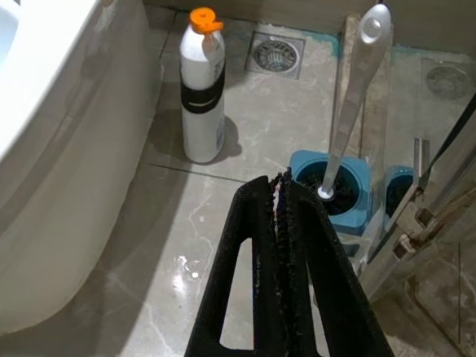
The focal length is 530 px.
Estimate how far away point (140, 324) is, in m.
0.721
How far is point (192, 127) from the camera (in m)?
0.753
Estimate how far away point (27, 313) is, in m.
0.668
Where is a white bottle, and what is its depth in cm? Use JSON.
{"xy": [203, 50], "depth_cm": 63.8}
